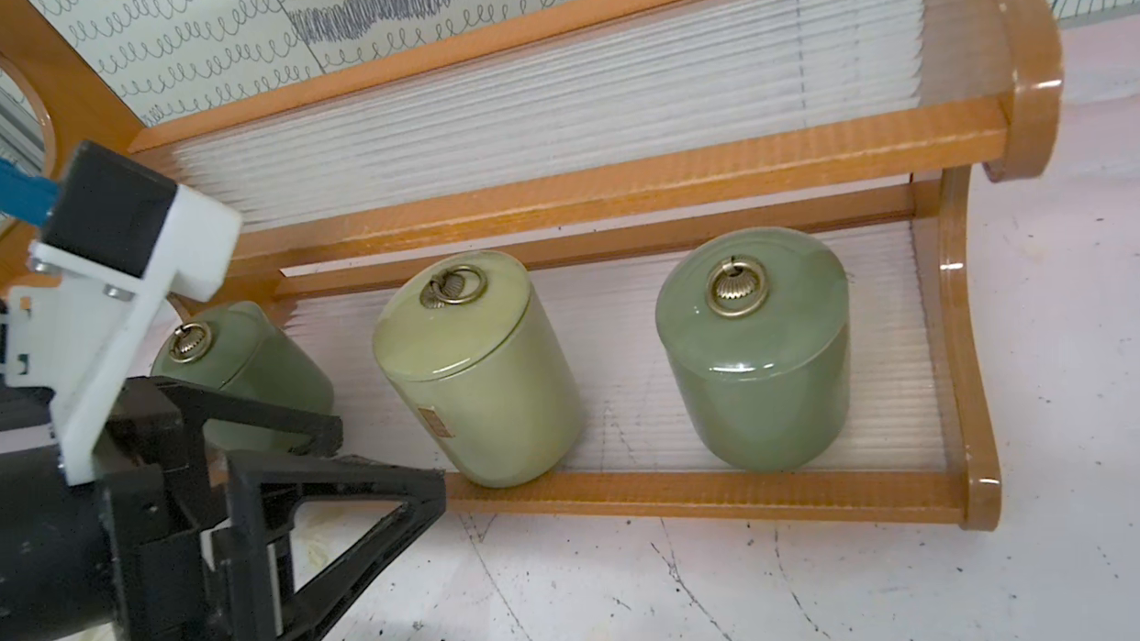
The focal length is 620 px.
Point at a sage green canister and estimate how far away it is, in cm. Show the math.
Position in the image: (756, 303)
Edge pixels: (665, 349), (848, 349)
Span in the image = 848 - 665 = 183 px
Physical span ≈ 6.8 cm
Distance = focal length * physical span / span in the image = 620 * 6.8 / 183 = 23.0 cm
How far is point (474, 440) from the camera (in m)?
0.292
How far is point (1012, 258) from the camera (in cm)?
32.8
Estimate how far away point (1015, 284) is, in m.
0.318
